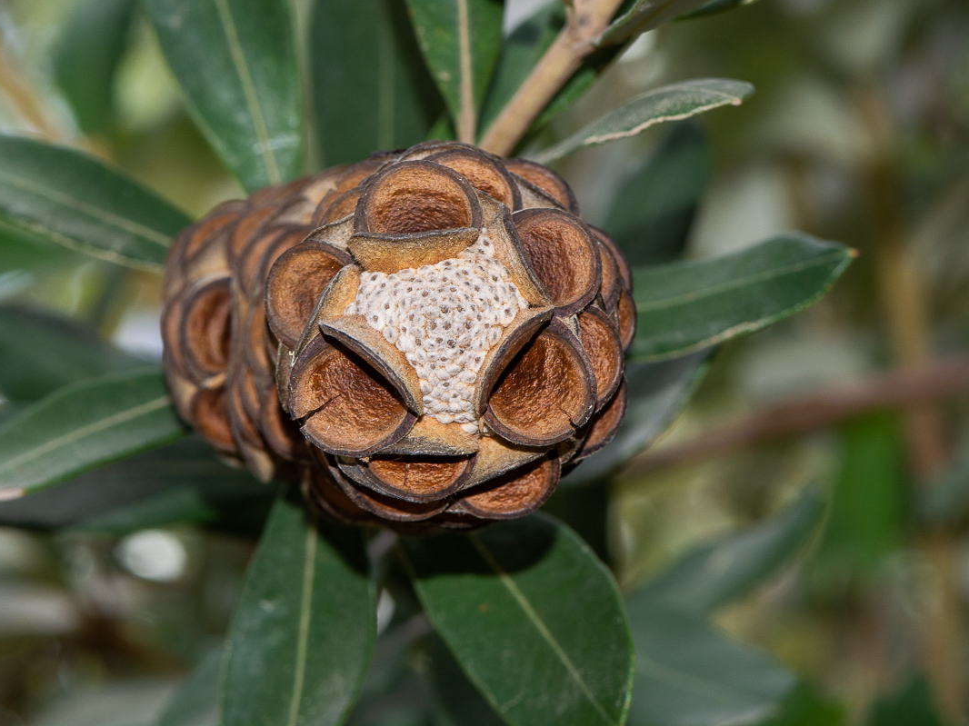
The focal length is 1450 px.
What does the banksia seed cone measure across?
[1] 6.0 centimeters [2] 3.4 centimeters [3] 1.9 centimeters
1
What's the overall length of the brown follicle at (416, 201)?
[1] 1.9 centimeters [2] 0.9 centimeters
1
